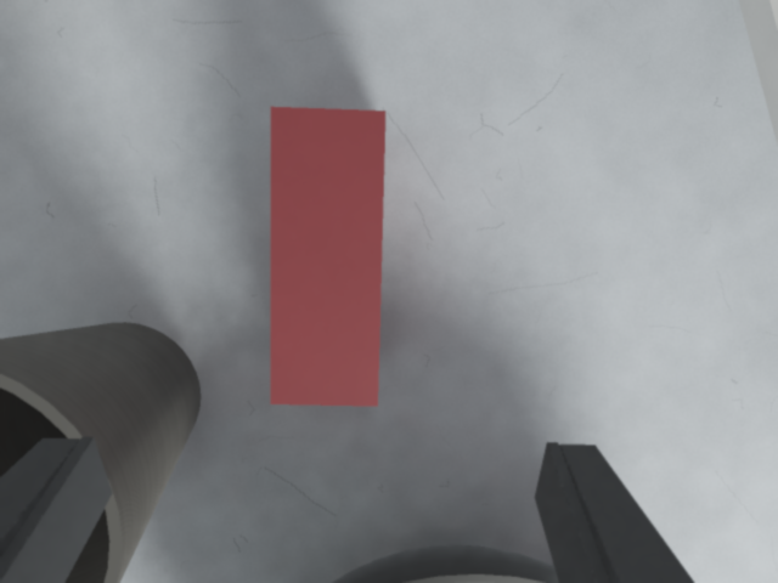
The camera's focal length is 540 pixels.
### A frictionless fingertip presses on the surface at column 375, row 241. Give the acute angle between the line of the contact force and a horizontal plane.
90°

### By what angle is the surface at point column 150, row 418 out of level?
83°

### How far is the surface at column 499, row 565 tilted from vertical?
11°

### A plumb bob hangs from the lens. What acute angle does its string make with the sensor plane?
82°

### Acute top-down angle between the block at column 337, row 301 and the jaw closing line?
89°

